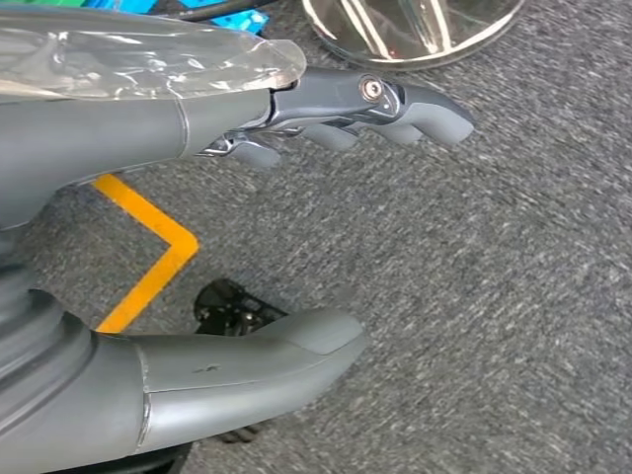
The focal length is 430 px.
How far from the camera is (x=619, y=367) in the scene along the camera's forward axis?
1.957 feet

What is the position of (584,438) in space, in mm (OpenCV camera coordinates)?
(406, 306, 611)

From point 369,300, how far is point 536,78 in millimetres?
426

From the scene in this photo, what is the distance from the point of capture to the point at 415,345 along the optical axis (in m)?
0.675

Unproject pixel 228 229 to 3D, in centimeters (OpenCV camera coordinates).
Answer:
(-15.2, -1.3, 75.9)

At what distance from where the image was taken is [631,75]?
582 millimetres

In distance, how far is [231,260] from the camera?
759 mm

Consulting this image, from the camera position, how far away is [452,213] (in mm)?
651

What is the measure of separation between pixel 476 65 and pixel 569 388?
20.22 inches

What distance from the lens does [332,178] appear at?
2.298 feet

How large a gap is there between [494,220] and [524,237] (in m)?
0.052

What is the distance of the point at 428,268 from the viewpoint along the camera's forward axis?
2.178 ft

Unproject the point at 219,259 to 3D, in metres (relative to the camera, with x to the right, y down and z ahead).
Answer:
(-0.169, 0.040, 0.765)

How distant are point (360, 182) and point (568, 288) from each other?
35.6 cm

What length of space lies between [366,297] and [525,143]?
0.343m

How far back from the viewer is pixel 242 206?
74.8 centimetres

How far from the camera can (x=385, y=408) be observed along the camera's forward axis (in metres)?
0.693

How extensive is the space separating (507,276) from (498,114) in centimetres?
24.8
